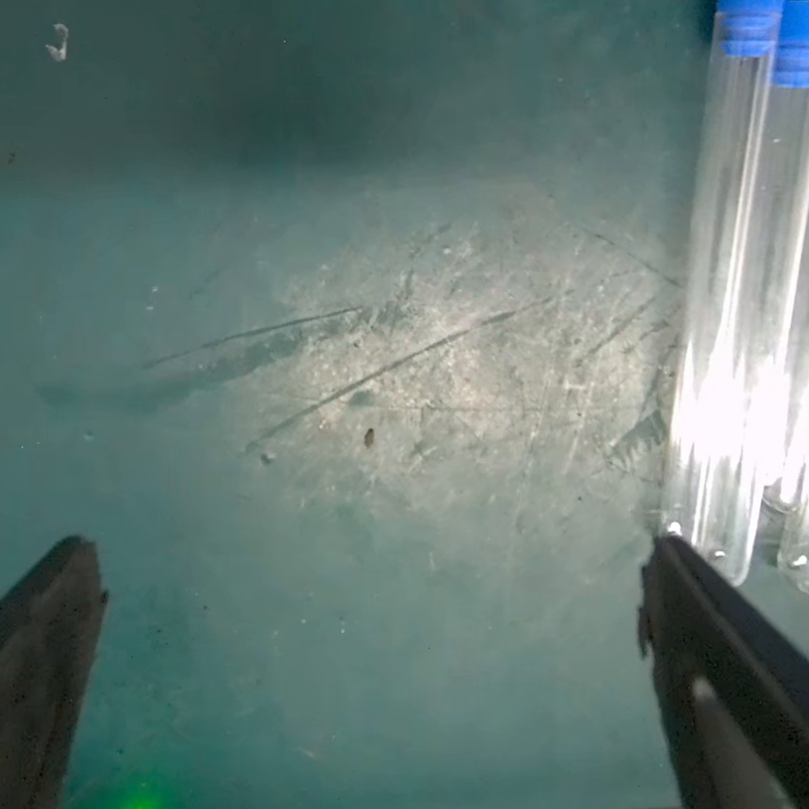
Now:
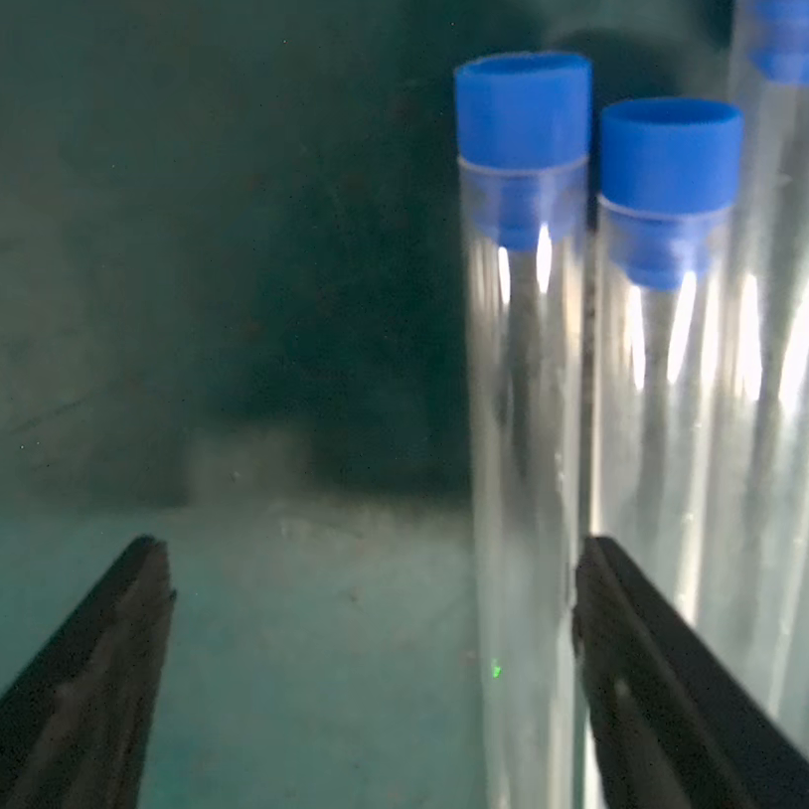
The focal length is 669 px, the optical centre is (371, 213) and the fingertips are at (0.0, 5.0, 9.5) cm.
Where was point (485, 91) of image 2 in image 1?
out of view
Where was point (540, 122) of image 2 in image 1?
out of view
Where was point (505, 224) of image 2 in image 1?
[731, 49]
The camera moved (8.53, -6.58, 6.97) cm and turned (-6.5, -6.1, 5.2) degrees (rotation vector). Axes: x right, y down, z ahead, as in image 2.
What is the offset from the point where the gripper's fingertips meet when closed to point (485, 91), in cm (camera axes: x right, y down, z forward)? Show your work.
In image 1: out of view, so can't triangulate
Depth ≈ 7.5 cm
Right of the camera = (x - centre x) * depth / focal length = (485 - 371) * 7.5 / 669 = 1.3 cm
Down from the camera = (y - centre y) * depth / focal length = (91 - 213) * 7.5 / 669 = -1.4 cm
From the fingertips = (right, down, depth) - fingertips = (1.3, -1.4, 7.5) - (0.0, 5.0, 9.5) = (1.3, -6.4, -2.0) cm
Would closing now pinch that exact spot? no
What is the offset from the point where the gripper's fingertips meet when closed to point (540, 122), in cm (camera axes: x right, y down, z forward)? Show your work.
In image 1: out of view, so can't triangulate
Depth ≈ 7.6 cm
Right of the camera = (x - centre x) * depth / focal length = (540 - 371) * 7.6 / 669 = 1.9 cm
Down from the camera = (y - centre y) * depth / focal length = (122 - 213) * 7.6 / 669 = -1.0 cm
From the fingertips = (right, down, depth) - fingertips = (1.9, -1.0, 7.6) - (0.0, 5.0, 9.5) = (1.9, -6.0, -1.9) cm
Would closing now pinch that exact spot? no
